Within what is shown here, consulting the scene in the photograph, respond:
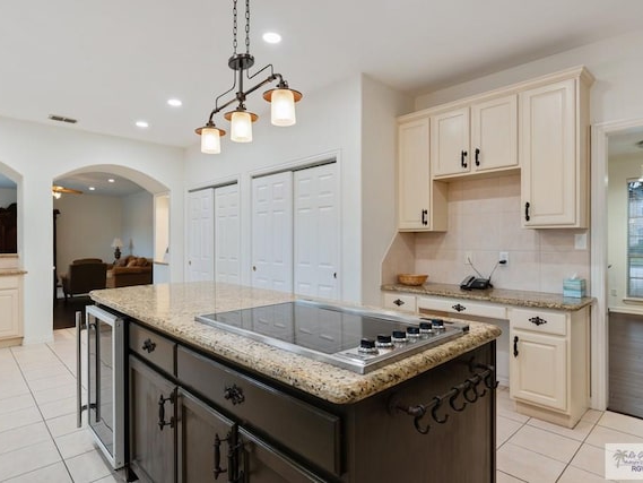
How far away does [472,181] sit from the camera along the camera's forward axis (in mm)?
3564

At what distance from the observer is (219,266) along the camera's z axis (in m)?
5.30

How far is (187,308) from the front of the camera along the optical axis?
191cm

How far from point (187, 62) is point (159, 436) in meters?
2.83

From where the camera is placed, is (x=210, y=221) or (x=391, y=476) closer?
(x=391, y=476)

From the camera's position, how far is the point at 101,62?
3270mm

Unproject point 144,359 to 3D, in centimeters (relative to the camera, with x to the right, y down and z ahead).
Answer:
(-85, 56, 189)

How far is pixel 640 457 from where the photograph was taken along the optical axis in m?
2.25

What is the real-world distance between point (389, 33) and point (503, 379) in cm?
299

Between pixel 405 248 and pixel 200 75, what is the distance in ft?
8.18

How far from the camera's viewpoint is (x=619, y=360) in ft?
13.0

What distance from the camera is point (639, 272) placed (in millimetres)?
6338

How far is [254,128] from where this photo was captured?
463 cm

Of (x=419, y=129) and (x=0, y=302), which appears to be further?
(x=0, y=302)

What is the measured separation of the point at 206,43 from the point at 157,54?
472mm

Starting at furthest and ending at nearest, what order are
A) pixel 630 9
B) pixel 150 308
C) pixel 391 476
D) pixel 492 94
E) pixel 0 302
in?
pixel 0 302, pixel 492 94, pixel 630 9, pixel 150 308, pixel 391 476

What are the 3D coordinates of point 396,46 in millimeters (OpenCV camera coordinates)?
(575, -1496, 3003)

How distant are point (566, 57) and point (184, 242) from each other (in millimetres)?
5265

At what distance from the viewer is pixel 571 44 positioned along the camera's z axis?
2.93 metres

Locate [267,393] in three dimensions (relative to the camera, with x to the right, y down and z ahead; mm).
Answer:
(-161, 452, 1170)

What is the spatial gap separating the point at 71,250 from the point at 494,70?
10591 millimetres

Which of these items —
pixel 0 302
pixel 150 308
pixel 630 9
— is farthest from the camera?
pixel 0 302

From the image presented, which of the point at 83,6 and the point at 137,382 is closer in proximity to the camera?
the point at 137,382
